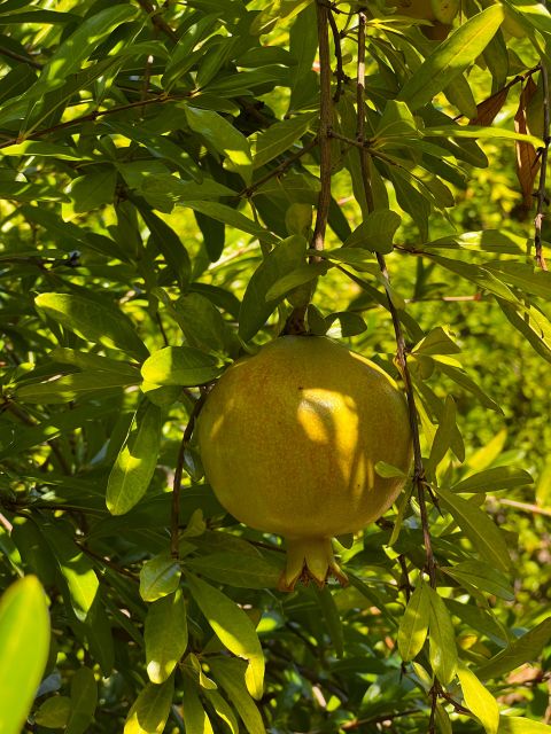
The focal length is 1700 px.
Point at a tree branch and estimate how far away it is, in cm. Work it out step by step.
Position in the image: (179, 474)
Edges: (170, 552), (204, 387)
Apparent size = √((204 - 170)² + (552 - 387)²) = 168 px
Physical size ≈ 7.4 cm
Depth = focal length · physical size / apparent size = 1700 · 7.4 / 168 = 74.9 cm
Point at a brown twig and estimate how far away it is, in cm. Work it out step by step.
Position in the image: (402, 354)
Edges: (362, 16), (431, 733)
Apparent size = √((431 - 362)² + (733 - 16)²) = 720 px
Physical size ≈ 30.3 cm
Depth = focal length · physical size / apparent size = 1700 · 30.3 / 720 = 71.5 cm
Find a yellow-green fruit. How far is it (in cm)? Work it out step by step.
Position in the image: (305, 446)
Edges: (296, 336), (315, 579)
Apparent size = √((315 - 296)² + (579 - 336)²) = 244 px
Physical size ≈ 9.7 cm
Depth = focal length · physical size / apparent size = 1700 · 9.7 / 244 = 67.6 cm
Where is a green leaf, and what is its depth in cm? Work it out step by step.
Position in the image: (75, 387)
Edges: (15, 395), (139, 377)
Apparent size = √((139 - 15)² + (395 - 377)²) = 125 px
Physical size ≈ 5.5 cm
Depth = focal length · physical size / apparent size = 1700 · 5.5 / 125 = 74.8 cm
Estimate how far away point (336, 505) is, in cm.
67.4
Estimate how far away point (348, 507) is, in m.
0.680
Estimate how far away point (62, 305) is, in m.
0.734
